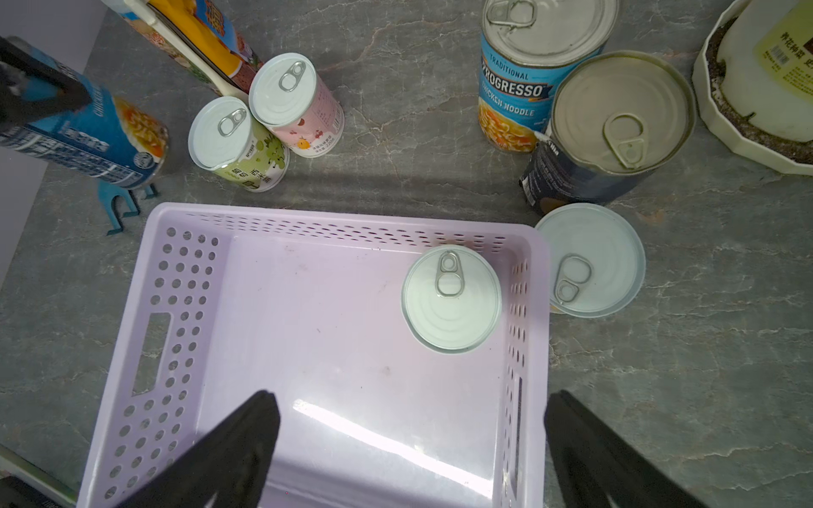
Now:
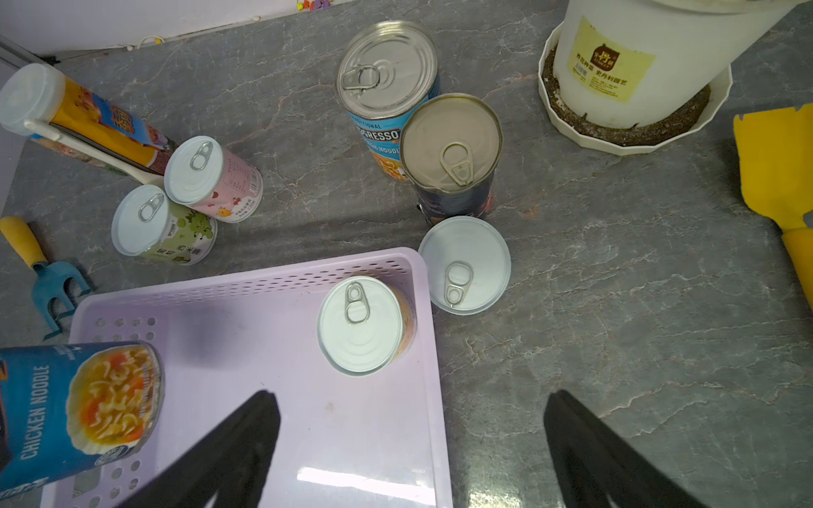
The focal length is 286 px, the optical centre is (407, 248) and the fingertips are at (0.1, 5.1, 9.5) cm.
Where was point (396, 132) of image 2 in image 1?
[541, 88]
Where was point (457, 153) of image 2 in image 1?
[628, 127]
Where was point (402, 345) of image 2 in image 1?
[491, 331]
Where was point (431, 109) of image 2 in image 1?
[602, 67]
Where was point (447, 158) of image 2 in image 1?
[613, 131]
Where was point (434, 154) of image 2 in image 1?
[597, 123]
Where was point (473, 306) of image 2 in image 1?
[588, 309]
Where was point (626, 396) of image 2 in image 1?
[727, 445]
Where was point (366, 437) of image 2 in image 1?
[420, 410]
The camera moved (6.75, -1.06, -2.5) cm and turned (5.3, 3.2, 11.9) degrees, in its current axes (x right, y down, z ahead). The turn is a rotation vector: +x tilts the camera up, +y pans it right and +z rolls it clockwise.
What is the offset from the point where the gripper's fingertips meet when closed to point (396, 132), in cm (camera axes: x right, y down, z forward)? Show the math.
In image 1: (541, 88)
Lens distortion: small
With the camera's turn undone = (541, 88) rotated by (-5.3, -3.2, -11.9) degrees = (486, 103)
Shift in x = 486 − 396 = 90 px
Pixels from centre = 486 − 407 = 79 px
Depth = (focal length × move right − pixels from centre × move ahead) ÷ shift = (286 × 6.75 − 79 × (-2.5)) ÷ 90 = (1930.5 − (-197.5)) ÷ 90 = 2128 ÷ 90 = 23.6 cm
Right of the camera ≈ -0.9 cm
Down from the camera ≈ -9.0 cm
Offset = (right, down, depth) − fingertips = (-0.9, -9.0, 23.6) − (0.1, 5.1, 9.5) = (-1.0, -14.1, 14.1) cm
Between the fingers? no
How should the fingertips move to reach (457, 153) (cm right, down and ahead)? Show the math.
In image 1: (628, 127)
Lens distortion: small
With the camera's turn undone = (628, 127) rotated by (-5.3, -3.2, -11.9) degrees = (571, 123)
Shift in x = 571 − 457 = 114 px
Pixels from centre = 571 − 407 = 164 px
Depth = (focal length × move right − pixels from centre × move ahead) ÷ shift = (286 × 6.75 − 164 × (-2.5)) ÷ 114 = (1930.5 − (-410)) ÷ 114 = 2340.5 ÷ 114 = 20.5 cm
Right of the camera ≈ 3.6 cm
Down from the camera ≈ -6.3 cm
Offset = (right, down, depth) − fingertips = (3.6, -6.3, 20.5) − (0.1, 5.1, 9.5) = (3.5, -11.4, 11.0) cm
Between the fingers? no
